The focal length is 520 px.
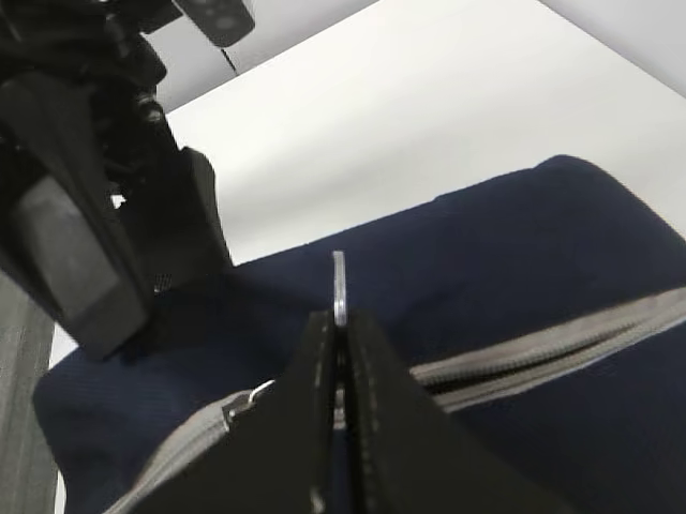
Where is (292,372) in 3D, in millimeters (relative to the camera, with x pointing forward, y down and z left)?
(90, 23, 9)

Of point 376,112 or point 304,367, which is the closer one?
point 304,367

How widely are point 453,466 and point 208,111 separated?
2.421 feet

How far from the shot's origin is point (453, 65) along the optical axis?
0.588 meters

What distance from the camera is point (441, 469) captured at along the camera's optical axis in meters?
0.063

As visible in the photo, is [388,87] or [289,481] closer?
[289,481]

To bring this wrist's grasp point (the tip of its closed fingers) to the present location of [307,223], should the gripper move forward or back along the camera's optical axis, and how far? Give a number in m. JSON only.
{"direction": "forward", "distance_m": 0.395}

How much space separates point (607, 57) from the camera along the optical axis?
1.651ft

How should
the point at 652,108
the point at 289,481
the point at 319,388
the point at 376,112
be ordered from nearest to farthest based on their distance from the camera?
the point at 289,481 → the point at 319,388 → the point at 652,108 → the point at 376,112

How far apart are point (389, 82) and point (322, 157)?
0.422ft

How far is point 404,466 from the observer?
0.064 m

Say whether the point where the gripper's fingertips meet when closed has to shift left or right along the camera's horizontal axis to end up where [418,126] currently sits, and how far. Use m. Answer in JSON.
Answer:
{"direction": "right", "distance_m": 0.076}

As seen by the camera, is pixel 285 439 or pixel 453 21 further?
pixel 453 21

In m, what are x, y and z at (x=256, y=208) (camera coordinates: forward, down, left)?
(0.561, -0.031, 0.095)

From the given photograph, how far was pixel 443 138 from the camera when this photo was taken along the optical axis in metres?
0.519

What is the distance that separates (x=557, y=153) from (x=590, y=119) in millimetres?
46

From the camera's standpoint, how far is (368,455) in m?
0.067

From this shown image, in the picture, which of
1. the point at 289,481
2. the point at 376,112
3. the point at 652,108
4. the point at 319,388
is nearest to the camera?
the point at 289,481

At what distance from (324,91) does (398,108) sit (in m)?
0.124

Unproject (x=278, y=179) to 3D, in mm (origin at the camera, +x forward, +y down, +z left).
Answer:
(580, -64, 75)

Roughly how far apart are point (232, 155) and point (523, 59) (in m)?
0.349

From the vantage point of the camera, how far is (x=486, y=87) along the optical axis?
1.784 feet

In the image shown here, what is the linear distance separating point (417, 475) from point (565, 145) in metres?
0.444

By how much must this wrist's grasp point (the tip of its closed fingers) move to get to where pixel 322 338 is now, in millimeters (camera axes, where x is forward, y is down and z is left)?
(-20, -6, 3)

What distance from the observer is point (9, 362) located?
1.704 meters

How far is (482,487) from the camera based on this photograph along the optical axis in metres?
0.059

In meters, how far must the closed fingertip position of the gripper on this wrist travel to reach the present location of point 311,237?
0.382
